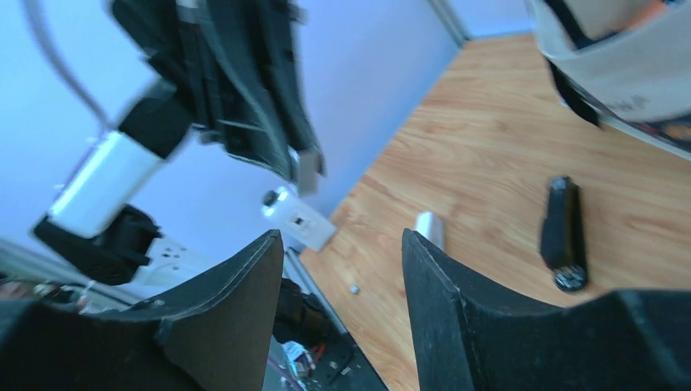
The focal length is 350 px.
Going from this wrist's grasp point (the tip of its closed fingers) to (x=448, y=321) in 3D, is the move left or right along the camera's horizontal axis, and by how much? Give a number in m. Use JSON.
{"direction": "right", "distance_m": 0.030}

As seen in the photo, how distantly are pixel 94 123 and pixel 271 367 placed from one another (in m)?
0.582

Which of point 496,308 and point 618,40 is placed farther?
point 618,40

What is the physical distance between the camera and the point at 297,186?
7.54 inches

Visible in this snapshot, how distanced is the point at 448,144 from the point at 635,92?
0.425m

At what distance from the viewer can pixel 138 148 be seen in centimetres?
33.9

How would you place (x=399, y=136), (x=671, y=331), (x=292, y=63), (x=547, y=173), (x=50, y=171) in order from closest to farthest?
(x=671, y=331)
(x=292, y=63)
(x=547, y=173)
(x=50, y=171)
(x=399, y=136)

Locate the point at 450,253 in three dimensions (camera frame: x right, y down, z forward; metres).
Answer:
(0.173, 0.096, 0.558)

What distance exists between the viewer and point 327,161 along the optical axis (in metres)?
0.895

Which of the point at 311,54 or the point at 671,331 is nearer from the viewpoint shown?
the point at 671,331

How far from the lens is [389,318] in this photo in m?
0.570

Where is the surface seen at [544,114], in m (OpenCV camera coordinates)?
(0.342, -0.134, 0.586)

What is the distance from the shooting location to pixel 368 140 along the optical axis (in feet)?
3.028

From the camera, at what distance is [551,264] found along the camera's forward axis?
0.382m

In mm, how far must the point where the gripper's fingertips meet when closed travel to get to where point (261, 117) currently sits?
86

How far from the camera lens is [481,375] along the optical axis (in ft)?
0.208

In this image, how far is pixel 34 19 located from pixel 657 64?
2.783 ft

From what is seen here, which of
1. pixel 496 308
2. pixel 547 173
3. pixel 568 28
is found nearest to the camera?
pixel 496 308

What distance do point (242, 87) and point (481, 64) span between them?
2.447 feet

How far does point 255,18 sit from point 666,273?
1.491ft

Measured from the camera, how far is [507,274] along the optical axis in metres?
0.473

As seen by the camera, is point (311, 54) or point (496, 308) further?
point (311, 54)

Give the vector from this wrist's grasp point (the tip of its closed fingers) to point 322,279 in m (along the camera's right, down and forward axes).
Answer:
(-0.037, 0.168, 0.603)

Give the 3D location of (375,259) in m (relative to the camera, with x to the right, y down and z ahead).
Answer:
(0.064, 0.127, 0.674)

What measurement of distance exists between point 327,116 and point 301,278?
396 millimetres

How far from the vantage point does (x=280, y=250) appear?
0.139 metres

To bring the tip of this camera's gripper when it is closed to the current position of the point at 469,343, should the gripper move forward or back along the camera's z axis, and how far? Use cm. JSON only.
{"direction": "back", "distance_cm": 8.5}
